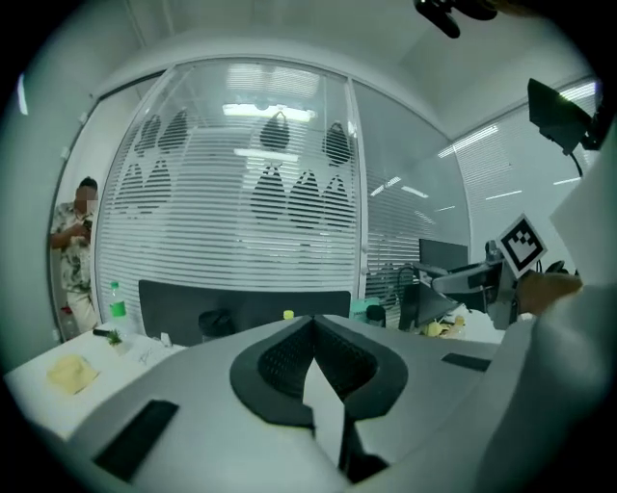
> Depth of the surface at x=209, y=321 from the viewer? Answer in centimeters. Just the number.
31.3
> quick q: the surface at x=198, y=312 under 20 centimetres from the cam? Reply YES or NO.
NO
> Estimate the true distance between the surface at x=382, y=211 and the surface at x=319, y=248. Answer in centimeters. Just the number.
36.9
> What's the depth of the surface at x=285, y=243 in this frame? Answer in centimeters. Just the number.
55.0
